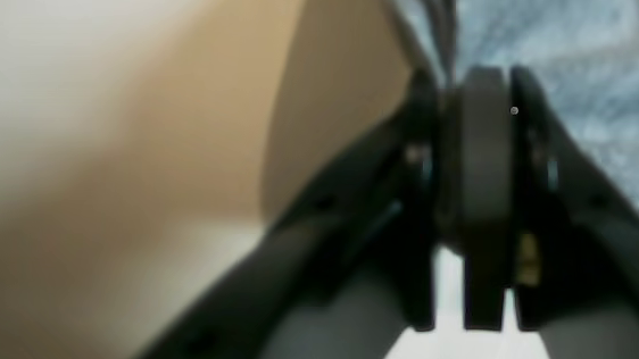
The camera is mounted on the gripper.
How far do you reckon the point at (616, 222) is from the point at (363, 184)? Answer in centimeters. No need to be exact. 4 cm.
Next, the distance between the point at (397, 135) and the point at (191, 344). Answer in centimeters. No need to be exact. 5 cm.
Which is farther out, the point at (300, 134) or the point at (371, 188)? The point at (300, 134).
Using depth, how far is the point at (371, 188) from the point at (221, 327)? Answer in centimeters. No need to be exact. 3 cm.
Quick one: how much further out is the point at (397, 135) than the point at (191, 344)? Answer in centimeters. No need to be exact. 3 cm.
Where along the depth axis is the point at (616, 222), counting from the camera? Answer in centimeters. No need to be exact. 8 cm.
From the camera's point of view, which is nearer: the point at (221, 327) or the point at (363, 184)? The point at (221, 327).
